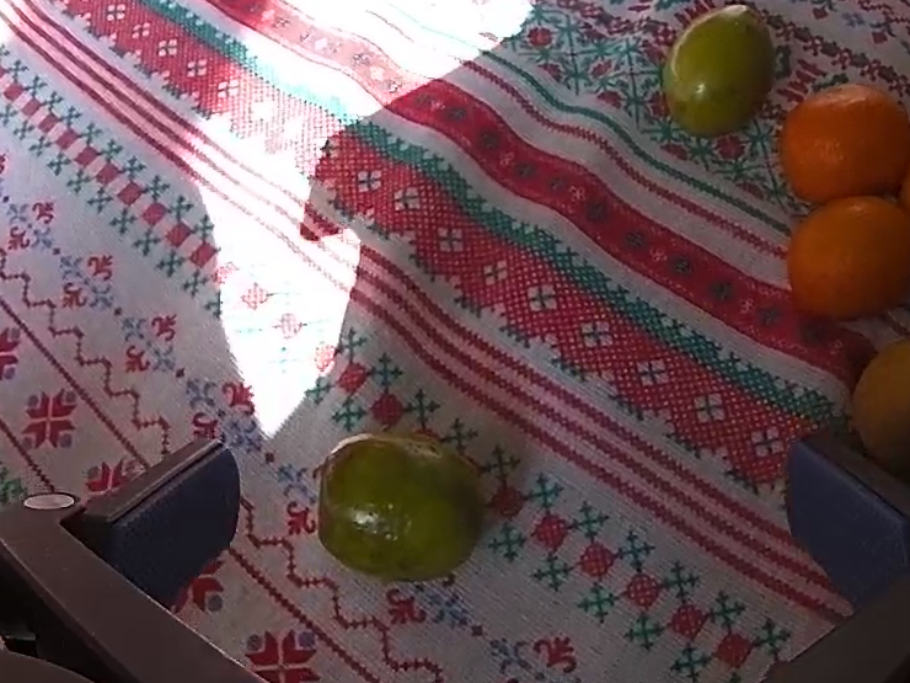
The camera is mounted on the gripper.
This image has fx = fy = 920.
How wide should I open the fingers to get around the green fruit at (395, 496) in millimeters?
approx. 30 mm
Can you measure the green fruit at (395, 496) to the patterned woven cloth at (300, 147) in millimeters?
approx. 109 mm
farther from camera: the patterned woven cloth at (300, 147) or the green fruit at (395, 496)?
the patterned woven cloth
